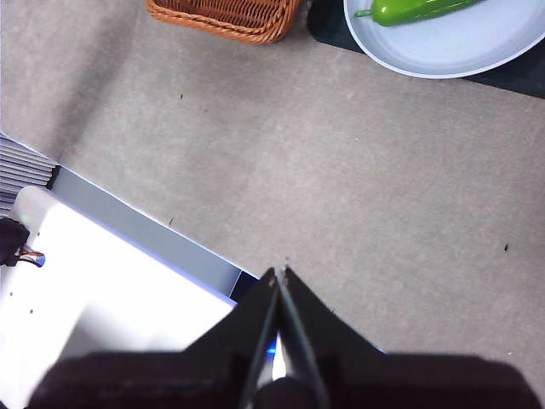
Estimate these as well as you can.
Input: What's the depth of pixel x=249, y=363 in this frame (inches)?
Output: approx. 2.9 inches
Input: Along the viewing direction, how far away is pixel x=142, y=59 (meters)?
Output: approx. 0.523 meters
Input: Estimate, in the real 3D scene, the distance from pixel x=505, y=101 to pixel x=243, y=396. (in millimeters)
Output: approx. 364 millimeters
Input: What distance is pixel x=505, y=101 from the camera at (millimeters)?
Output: approx. 342 millimeters
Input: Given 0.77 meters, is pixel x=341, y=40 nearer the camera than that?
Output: yes
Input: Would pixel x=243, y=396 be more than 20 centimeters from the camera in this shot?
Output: no
